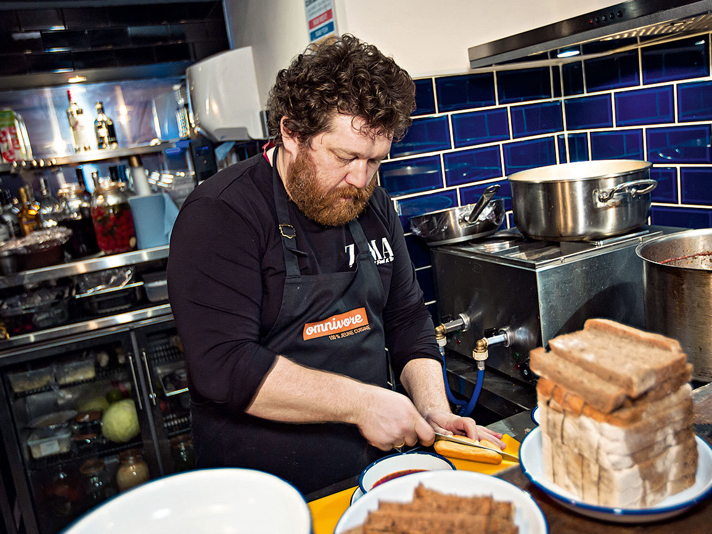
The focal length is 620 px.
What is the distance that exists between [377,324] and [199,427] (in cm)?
49

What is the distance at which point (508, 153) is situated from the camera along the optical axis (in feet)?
7.99

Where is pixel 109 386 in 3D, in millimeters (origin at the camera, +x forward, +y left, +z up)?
(3032, 1170, -570)

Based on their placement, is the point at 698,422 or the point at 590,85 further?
the point at 590,85

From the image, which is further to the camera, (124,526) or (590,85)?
(590,85)

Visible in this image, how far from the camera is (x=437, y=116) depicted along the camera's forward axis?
7.45ft

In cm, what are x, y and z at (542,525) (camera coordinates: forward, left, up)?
(70, -21, -29)

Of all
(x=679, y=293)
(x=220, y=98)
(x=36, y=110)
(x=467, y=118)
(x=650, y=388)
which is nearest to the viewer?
(x=650, y=388)

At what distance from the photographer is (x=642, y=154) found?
2.23 metres

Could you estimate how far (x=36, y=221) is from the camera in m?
3.08

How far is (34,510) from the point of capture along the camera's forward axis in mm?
2834

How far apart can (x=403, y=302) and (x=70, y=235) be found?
6.35 feet

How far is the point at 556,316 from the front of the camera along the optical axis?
1737 millimetres

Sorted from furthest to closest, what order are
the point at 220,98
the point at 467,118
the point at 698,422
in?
the point at 220,98
the point at 467,118
the point at 698,422

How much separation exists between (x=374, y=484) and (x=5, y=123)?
10.2 feet

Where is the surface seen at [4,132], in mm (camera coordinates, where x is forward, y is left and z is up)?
(3281, 1801, 688)

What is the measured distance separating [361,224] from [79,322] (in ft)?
5.86

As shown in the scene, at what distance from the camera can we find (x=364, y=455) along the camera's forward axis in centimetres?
156

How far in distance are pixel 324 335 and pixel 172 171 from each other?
237 cm

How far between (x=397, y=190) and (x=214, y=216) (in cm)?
105

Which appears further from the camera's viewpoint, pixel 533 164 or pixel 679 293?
pixel 533 164

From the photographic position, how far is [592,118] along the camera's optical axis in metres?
2.39

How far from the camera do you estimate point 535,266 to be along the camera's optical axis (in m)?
1.70
